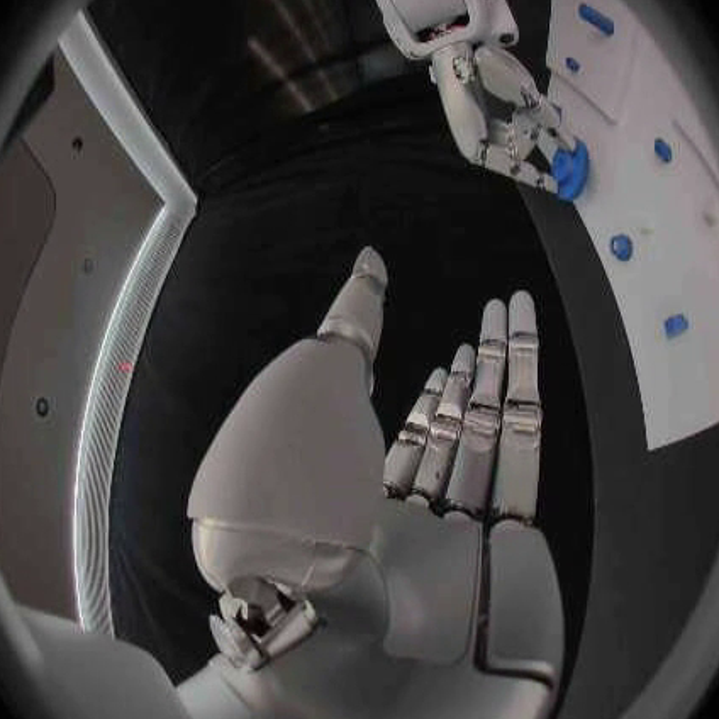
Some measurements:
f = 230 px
Checking point (433,268) against point (424,197), the farther from the camera turns out to be point (424,197).
The range from the camera to point (267,255) is 918 mm.
Point (180,170) is at a depth of 1098 mm.
Measured in 3D, the distance from point (424,197) to point (177,214) is 1515 mm.
Of the pair point (419,199) and point (177,214), the one farther out is point (177,214).
From the viewpoint of this photo, point (155,321) is 958 mm away.
